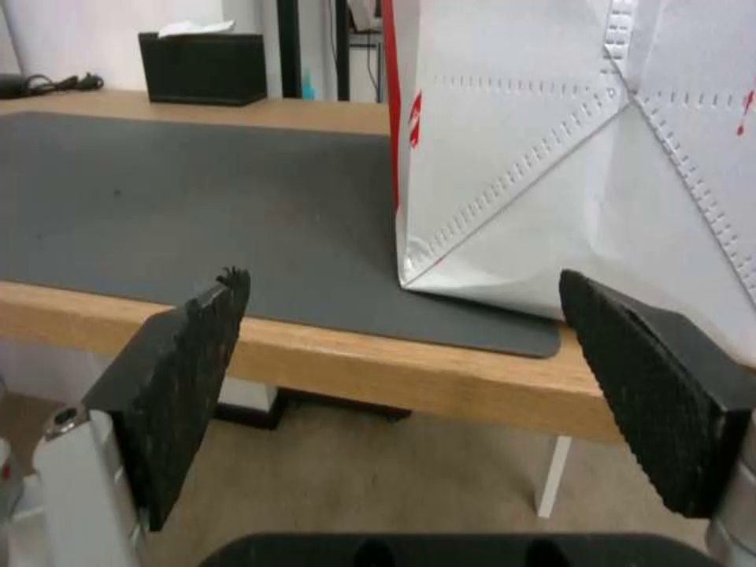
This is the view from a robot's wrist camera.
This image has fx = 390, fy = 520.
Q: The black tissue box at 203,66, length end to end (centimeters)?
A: approx. 23.1cm
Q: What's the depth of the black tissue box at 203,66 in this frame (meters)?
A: approx. 0.735m
